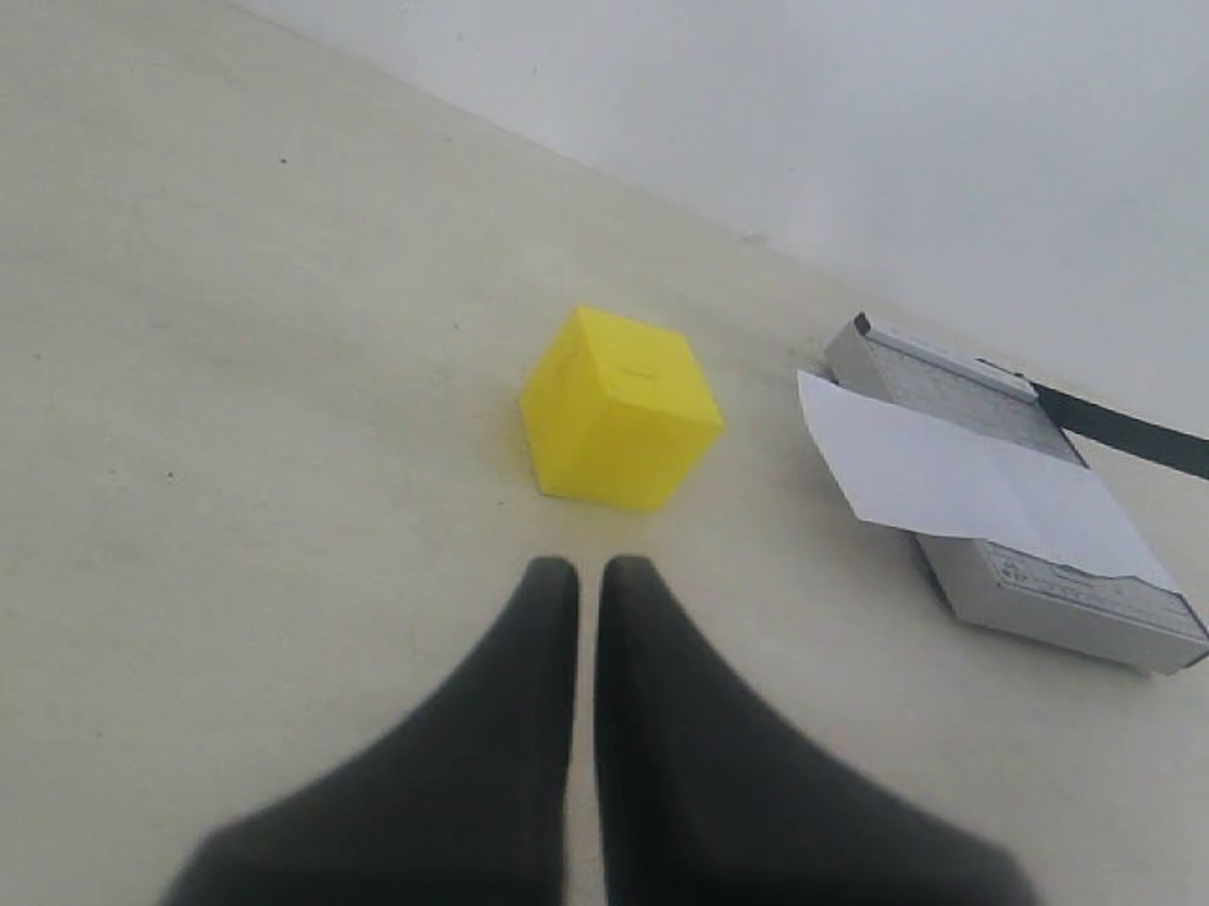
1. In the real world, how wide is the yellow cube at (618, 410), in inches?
~3.5 in.
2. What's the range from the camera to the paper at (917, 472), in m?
~0.502 m.
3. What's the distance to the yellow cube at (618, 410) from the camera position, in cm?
~36.6 cm.
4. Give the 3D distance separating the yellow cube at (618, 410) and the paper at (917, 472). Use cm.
~21.9 cm.
